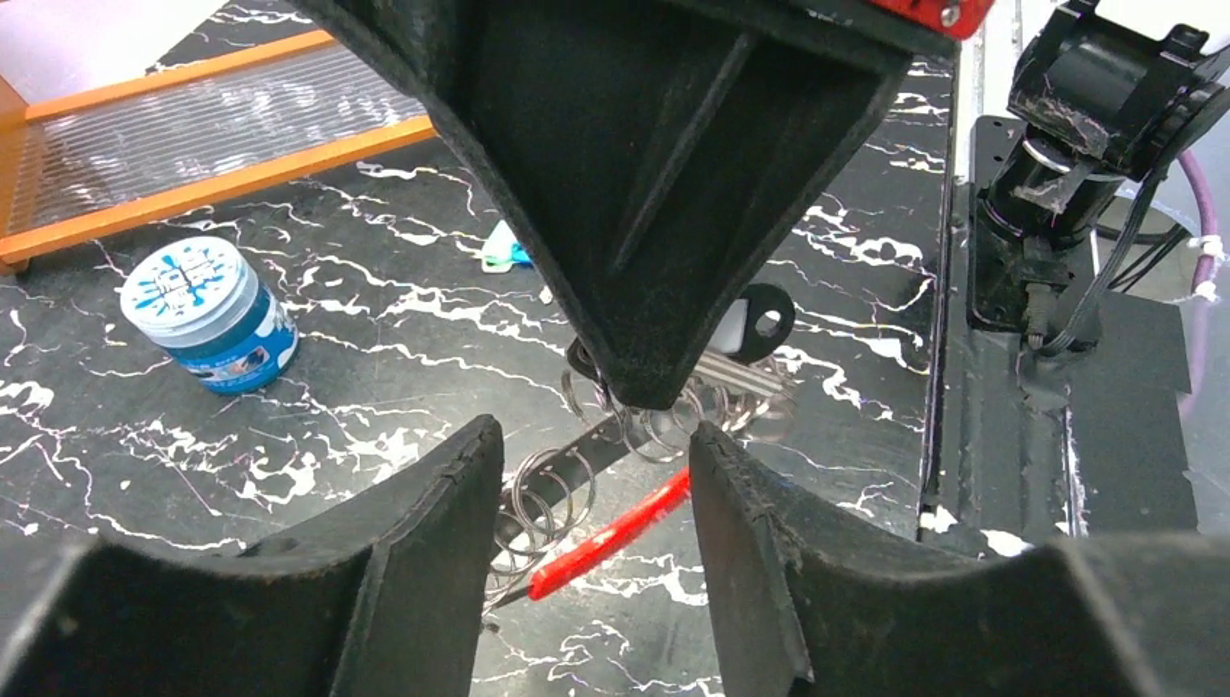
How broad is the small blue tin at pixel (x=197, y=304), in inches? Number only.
2.4

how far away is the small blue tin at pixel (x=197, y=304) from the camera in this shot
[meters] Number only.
0.323

